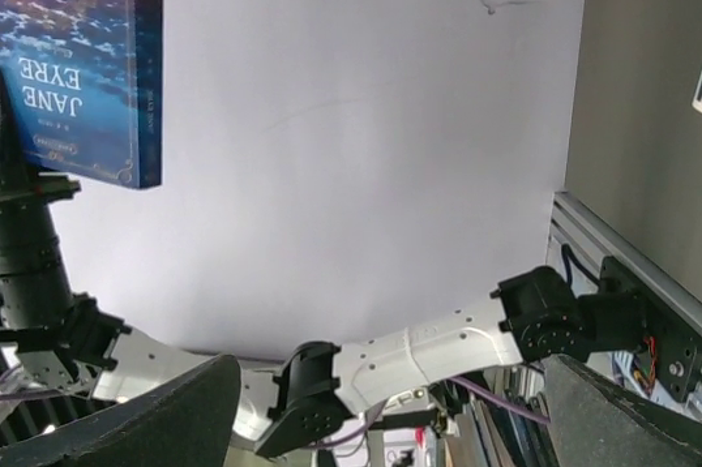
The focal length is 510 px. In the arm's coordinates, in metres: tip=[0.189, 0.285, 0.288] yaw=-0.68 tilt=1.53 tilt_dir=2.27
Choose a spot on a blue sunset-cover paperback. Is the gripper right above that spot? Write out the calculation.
Blue sunset-cover paperback: pixel (75, 42)
Where the gripper would land: right of the picture
Offset right in the picture: about -0.292 m
Offset up in the picture: about 0.019 m
Picture right, in the arm's axes = (cos(yaw), sin(yaw)) = (cos(-0.68), sin(-0.68)) = (0.778, -0.629)
Picture up, in the arm's axes = (-sin(yaw), cos(yaw)) = (0.629, 0.778)
Move = offset right * picture right + offset up * picture up = -0.292 * (0.778, -0.629) + 0.019 * (0.629, 0.778) = (-0.215, 0.198) m
Target = tip + move = (0.189, 0.285) + (-0.215, 0.198) = (-0.026, 0.483) m
Length of the move = sqrt((-0.215)^2 + 0.198^2) = 0.292 m
Lined up (within 0.02 m)? 0.292 >= 0.02, so no
